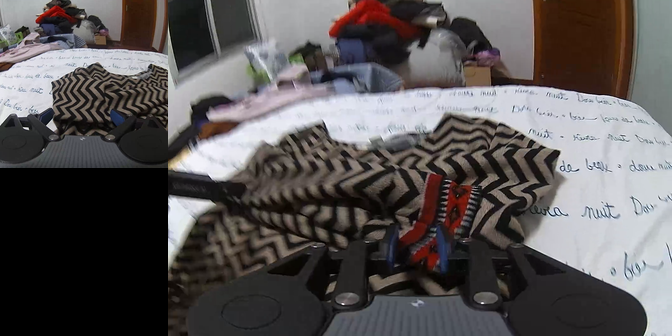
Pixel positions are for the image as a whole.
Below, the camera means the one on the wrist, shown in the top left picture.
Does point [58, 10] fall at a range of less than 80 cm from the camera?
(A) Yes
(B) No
B
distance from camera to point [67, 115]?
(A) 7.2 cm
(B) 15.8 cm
B
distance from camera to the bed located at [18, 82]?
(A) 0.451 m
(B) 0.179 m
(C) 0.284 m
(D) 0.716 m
C
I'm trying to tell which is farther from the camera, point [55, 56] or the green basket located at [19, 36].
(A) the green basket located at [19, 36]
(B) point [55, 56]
A
